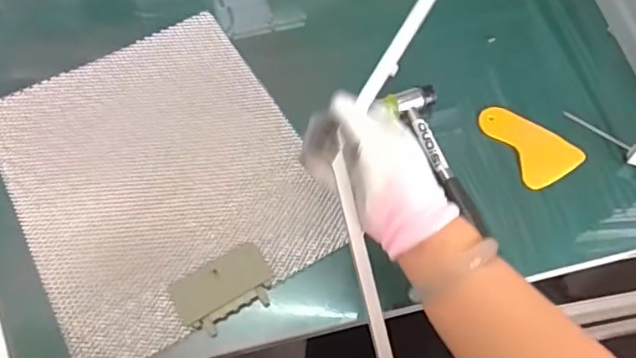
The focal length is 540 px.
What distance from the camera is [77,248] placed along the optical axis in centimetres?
49.7

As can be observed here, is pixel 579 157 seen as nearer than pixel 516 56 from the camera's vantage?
Yes

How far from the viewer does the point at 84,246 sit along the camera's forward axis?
19.63 inches

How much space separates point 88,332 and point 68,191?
146 millimetres

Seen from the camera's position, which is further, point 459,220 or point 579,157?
point 579,157

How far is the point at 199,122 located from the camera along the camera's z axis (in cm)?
57.5

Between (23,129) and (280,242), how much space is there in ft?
0.974

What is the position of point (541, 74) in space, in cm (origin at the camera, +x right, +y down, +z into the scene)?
(32.3, -15.1, 78.3)

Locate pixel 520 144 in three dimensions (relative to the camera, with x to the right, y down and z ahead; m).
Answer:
(0.205, -0.035, 0.548)

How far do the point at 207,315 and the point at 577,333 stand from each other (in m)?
0.290

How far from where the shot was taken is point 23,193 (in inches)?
20.37

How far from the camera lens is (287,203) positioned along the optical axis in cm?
52.2

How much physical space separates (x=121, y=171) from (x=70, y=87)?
4.83 inches

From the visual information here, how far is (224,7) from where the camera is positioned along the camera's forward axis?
1264mm

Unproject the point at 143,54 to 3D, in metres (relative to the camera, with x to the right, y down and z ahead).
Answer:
(-0.198, -0.141, 0.608)

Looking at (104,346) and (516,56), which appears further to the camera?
(516,56)

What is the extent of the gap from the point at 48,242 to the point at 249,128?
22.1cm

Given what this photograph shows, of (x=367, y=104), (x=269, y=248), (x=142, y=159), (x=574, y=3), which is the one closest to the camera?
(x=367, y=104)

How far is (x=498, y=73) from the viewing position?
2.895 feet

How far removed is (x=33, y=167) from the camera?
0.537 m

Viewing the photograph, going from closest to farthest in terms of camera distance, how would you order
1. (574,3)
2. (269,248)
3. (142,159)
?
1. (269,248)
2. (142,159)
3. (574,3)

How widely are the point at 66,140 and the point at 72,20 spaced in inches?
11.14

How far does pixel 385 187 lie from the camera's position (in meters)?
0.402
